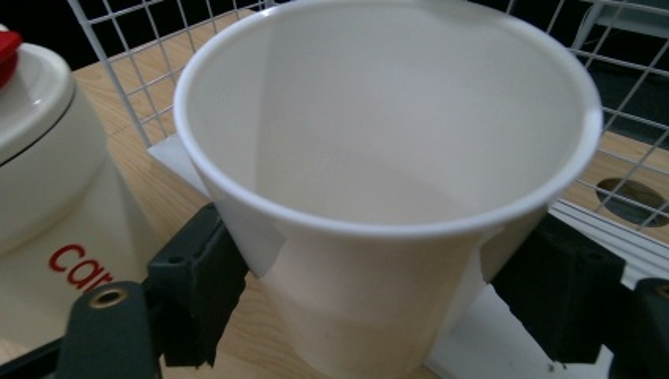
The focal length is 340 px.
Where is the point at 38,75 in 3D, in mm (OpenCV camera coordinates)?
(-97, -38, 112)

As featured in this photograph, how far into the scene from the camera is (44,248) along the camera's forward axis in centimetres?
12.0

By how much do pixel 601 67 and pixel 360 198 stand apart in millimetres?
2092

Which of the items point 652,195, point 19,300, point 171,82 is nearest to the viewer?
point 19,300

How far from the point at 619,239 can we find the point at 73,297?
30.3 centimetres

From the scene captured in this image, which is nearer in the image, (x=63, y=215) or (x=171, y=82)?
(x=63, y=215)

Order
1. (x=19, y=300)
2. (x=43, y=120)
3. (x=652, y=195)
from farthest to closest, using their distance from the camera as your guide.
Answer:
(x=652, y=195) > (x=19, y=300) > (x=43, y=120)

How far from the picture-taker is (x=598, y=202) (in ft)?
0.862

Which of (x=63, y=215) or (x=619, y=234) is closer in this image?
(x=63, y=215)

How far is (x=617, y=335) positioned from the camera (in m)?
0.066

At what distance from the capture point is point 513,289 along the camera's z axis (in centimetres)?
8.2

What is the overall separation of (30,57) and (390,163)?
12.7cm

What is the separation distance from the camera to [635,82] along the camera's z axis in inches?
61.55

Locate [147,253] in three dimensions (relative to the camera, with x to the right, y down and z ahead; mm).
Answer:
(-95, 33, 175)

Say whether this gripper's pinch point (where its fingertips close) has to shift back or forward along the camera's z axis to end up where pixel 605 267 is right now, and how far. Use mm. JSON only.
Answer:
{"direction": "back", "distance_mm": 48}

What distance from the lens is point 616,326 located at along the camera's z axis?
0.067 m

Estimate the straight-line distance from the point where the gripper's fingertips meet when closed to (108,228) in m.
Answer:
0.108

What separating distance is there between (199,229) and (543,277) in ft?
0.249

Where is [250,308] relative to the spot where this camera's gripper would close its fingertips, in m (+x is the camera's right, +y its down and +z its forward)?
(-0.059, 0.066, 0.094)

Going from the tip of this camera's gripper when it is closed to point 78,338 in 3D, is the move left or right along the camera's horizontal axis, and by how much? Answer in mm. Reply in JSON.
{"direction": "left", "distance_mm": 49}

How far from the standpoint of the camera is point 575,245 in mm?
69

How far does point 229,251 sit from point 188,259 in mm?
14

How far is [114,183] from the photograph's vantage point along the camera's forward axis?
0.481 feet

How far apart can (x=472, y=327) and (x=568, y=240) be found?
0.131 m

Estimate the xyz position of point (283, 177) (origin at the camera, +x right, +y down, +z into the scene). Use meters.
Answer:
(-0.014, -0.003, 0.097)

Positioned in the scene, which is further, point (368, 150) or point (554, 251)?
point (368, 150)

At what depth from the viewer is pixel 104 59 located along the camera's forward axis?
22.9 centimetres
